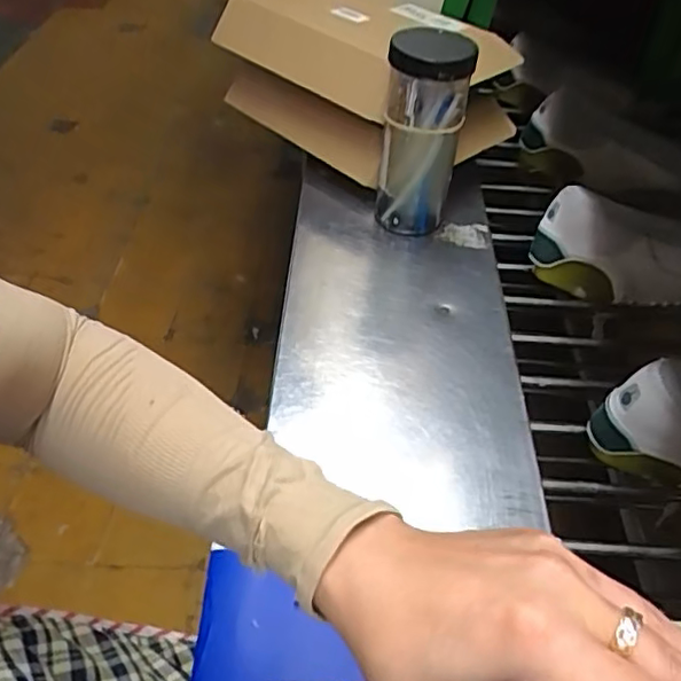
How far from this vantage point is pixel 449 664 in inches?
8.46

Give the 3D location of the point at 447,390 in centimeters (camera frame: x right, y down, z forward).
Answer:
(10.1, 4.7, 62.1)

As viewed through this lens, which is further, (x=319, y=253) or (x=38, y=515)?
(x=38, y=515)

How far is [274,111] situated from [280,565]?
74.7cm

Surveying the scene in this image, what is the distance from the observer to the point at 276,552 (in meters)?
0.260

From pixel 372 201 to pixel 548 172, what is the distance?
31.8 cm

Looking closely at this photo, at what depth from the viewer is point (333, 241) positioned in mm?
811

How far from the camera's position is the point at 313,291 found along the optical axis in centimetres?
72.7

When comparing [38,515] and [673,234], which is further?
[38,515]

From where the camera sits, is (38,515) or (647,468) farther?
(38,515)

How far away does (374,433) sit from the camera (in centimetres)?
59.2

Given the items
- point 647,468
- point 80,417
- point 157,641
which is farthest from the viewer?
point 647,468

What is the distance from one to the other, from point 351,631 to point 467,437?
1.180ft

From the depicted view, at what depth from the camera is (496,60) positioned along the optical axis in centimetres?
81.5

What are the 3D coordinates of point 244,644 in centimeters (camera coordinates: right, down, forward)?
(-6.3, 20.0, 43.4)

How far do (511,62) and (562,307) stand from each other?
0.309 metres

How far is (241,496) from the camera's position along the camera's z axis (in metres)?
0.276

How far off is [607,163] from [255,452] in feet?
2.705

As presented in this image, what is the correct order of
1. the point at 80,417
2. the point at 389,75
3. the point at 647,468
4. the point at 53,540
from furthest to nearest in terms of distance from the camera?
1. the point at 53,540
2. the point at 389,75
3. the point at 647,468
4. the point at 80,417

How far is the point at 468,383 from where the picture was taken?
630 millimetres

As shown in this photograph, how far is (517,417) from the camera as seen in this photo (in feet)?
1.995

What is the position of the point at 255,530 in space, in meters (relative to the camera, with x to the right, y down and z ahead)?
(-0.035, 0.077, 0.269)

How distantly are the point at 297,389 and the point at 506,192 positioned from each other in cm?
52.2
